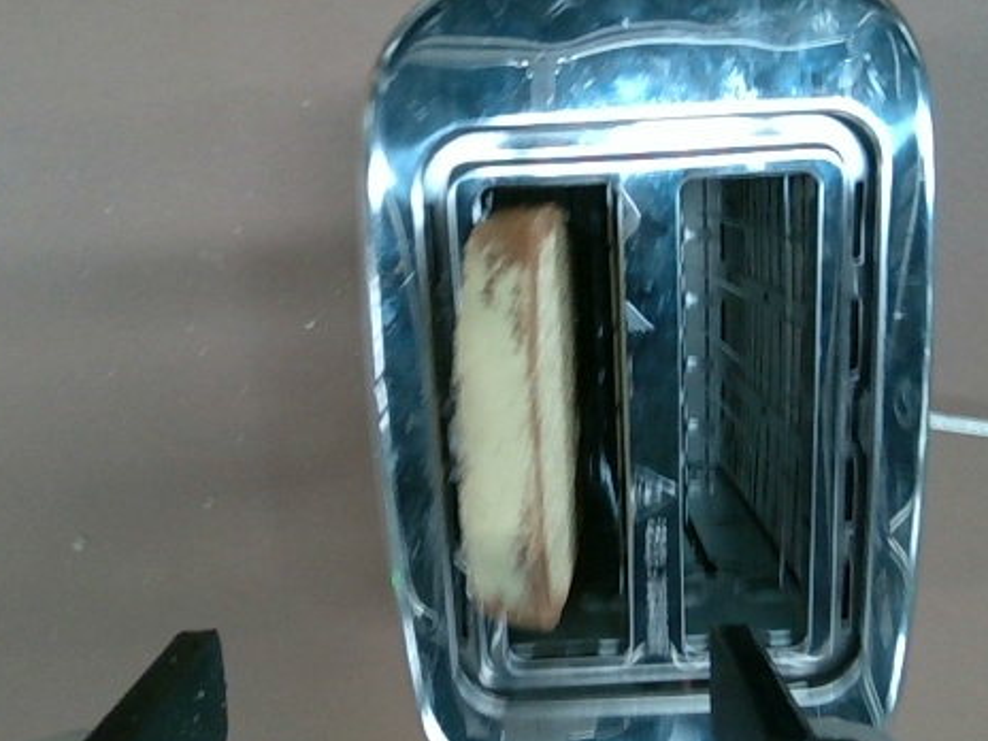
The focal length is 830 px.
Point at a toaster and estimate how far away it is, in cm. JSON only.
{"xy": [644, 33], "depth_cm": 19.9}
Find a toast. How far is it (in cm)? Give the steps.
Pixel: (520, 467)
Edges: (514, 207), (514, 627)
Span in the image = 627 − 207 = 420 px
Real span ≈ 10.9 cm
Depth = focal length × real span / span in the image = 830 × 10.9 / 420 = 21.5 cm
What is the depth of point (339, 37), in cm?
37.4
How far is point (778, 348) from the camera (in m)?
0.262
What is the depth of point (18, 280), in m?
0.398
